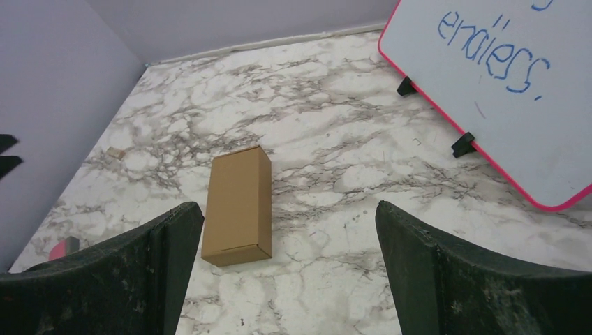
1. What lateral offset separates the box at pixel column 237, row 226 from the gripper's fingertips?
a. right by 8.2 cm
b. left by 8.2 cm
b
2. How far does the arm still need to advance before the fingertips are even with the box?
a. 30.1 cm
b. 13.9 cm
b
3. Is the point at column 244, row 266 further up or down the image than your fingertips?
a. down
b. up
a
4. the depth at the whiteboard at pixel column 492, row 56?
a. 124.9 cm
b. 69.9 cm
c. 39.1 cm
c
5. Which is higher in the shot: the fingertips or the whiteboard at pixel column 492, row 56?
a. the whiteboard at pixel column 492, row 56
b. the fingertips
a
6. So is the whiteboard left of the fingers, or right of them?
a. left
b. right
b
